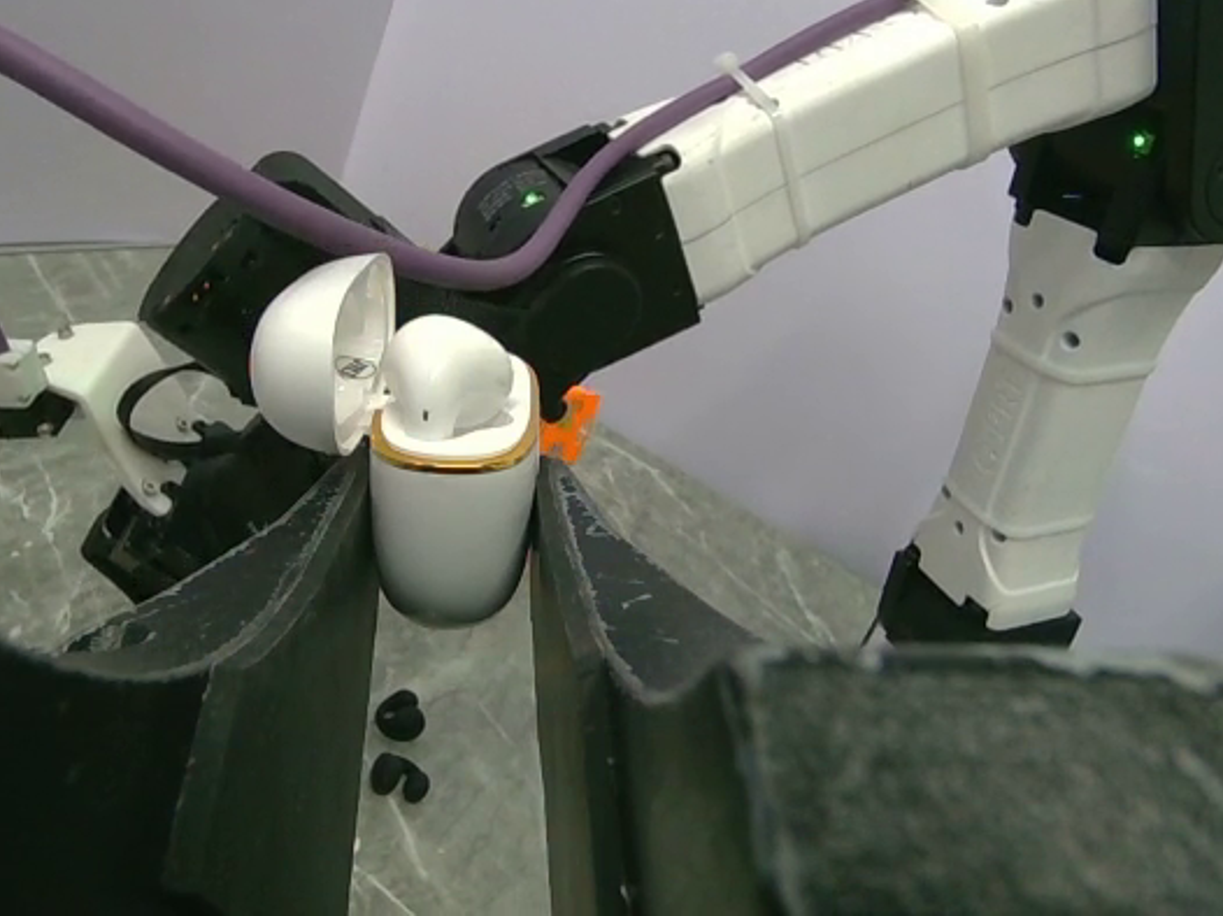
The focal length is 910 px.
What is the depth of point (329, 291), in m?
0.130
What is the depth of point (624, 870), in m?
0.057
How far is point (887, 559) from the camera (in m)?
0.777
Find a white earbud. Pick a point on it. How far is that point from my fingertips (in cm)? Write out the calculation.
Where the fingertips would meet: pixel (462, 472), depth ≈ 14.9 cm
White earbud: pixel (447, 375), depth ≈ 11.7 cm
Forward = object depth − fingertip depth = 11.7 − 14.9 = -3.2 cm
Right of the fingertips ≈ -0.1 cm
Down from the fingertips ≈ -1.6 cm
Total distance = √(forward² + right² + down²) = √((-3.2)² + (-0.1)² + (-1.6)²) = 3.6 cm
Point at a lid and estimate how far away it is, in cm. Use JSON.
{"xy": [324, 333], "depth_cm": 12.4}
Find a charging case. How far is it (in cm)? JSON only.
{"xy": [452, 498], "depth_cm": 11.5}
